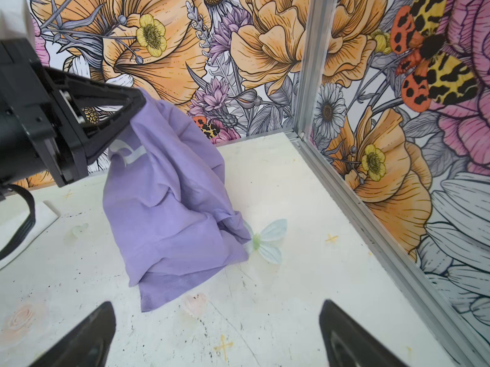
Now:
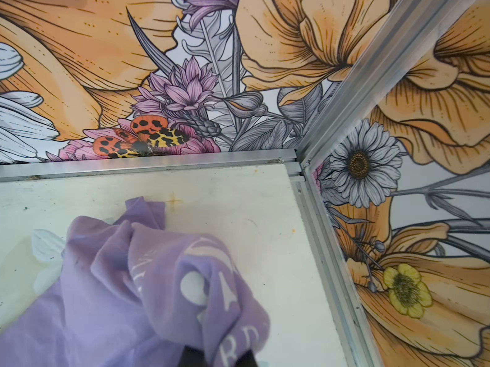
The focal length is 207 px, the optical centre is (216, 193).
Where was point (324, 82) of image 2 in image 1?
[289, 74]
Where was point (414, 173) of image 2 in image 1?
[348, 93]
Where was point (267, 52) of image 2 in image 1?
[250, 65]
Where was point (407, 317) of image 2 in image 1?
[381, 179]
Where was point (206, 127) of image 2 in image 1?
[228, 119]
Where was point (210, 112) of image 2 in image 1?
[229, 108]
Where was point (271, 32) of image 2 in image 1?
[249, 55]
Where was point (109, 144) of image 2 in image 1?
hidden
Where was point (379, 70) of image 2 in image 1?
[314, 56]
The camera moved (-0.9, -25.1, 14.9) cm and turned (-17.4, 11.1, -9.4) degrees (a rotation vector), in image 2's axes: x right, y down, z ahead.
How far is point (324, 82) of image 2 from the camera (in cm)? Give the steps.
Match in image 1: (289, 74)
Lens distortion: small, but non-square pixels can throw off triangulation
Depth by eye ≈ 29.2 cm
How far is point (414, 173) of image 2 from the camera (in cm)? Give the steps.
Match in image 1: (348, 93)
Lens distortion: small, but non-square pixels can throw off triangulation
Depth by eye ≈ 24.6 cm
